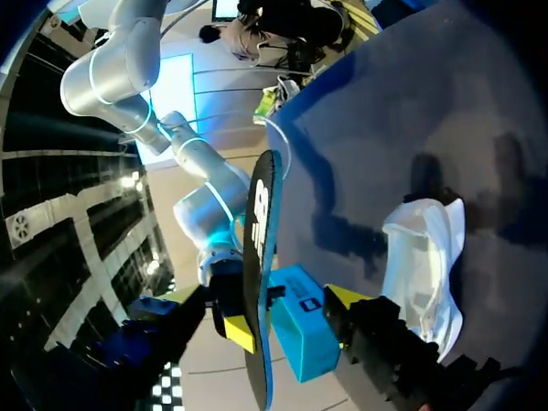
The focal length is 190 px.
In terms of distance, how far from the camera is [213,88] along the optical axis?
5.536ft

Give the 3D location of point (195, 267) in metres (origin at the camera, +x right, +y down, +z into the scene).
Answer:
(-1.138, 0.899, 2.546)

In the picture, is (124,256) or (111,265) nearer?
(111,265)

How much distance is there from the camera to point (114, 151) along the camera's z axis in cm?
451.5

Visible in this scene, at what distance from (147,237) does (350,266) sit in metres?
7.540

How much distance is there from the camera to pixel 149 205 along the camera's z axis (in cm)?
612.1

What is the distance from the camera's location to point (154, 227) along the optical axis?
6.299 metres

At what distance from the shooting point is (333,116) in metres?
0.420

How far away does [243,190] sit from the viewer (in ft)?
1.294

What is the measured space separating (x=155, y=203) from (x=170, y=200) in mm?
202

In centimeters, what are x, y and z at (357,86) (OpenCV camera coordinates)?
(17.2, -24.3, 31.5)

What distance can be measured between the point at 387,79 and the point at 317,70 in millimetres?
1749

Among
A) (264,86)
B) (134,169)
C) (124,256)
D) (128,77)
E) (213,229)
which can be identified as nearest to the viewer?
(128,77)

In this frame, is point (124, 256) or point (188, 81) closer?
point (188, 81)

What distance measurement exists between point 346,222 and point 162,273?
7.843m

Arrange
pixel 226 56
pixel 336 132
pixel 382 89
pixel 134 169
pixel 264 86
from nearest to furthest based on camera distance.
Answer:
pixel 382 89 → pixel 336 132 → pixel 226 56 → pixel 264 86 → pixel 134 169

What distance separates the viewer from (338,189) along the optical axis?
455 millimetres

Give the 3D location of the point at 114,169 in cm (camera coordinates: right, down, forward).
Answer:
(-501.1, -120.2, 453.3)

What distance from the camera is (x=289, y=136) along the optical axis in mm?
699

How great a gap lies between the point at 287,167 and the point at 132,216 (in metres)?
6.670

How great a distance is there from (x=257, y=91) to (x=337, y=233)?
6.342ft

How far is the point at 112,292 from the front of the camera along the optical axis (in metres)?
3.593

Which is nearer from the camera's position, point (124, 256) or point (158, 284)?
point (124, 256)
